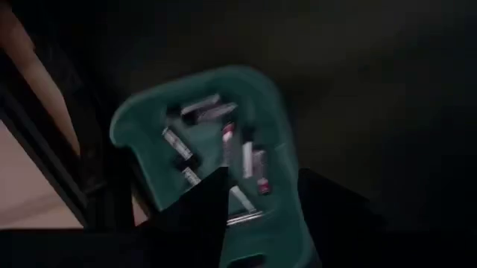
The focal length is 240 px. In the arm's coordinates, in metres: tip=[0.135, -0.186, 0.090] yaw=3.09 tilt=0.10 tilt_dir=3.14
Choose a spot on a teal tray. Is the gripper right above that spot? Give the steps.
Teal tray: at (276, 228)
Spot straight below the gripper: (243, 126)
Gap right in the picture: about 0.025 m
Gap up in the picture: about -0.081 m
Picture right, in the arm's axes = (cos(yaw), sin(yaw)) = (cos(3.09), sin(3.09)) = (-0.999, 0.052)
Picture up, in the arm's axes = (-sin(yaw), cos(yaw)) = (-0.052, -0.999)
Move = gap right * picture right + gap up * picture up = 0.025 * (-0.999, 0.052) + (-0.081) * (-0.052, -0.999) = (-0.021, 0.082) m
New position = tip + move = (0.135, -0.186) + (-0.021, 0.082) = (0.114, -0.104) m
Length of the move = sqrt((-0.021)^2 + 0.082^2) = 0.085 m
Lined up (within 0.02 m)? 0.085 >= 0.02, so no
